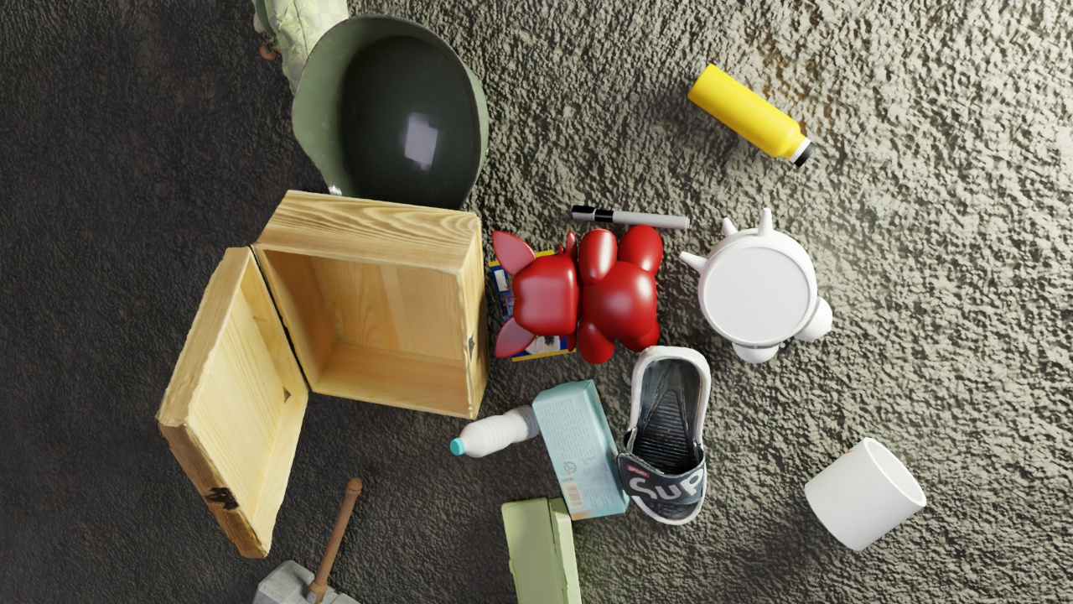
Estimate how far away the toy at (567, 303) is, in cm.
90.0
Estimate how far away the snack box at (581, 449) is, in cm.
99.5
